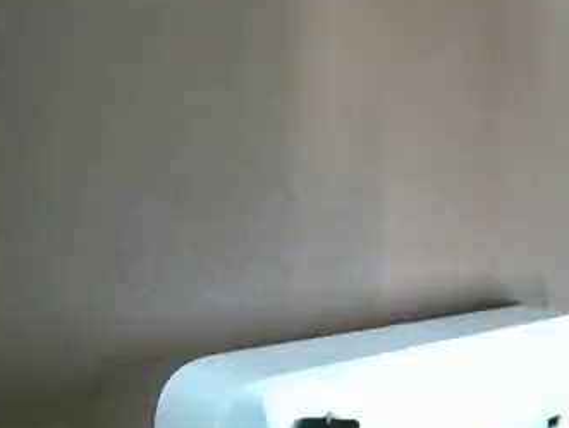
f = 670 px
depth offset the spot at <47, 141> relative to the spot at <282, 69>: -41 millimeters
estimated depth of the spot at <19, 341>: 152 millimeters
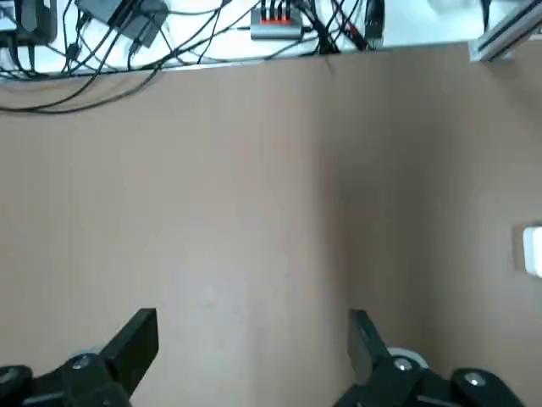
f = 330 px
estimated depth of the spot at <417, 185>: 612 millimeters
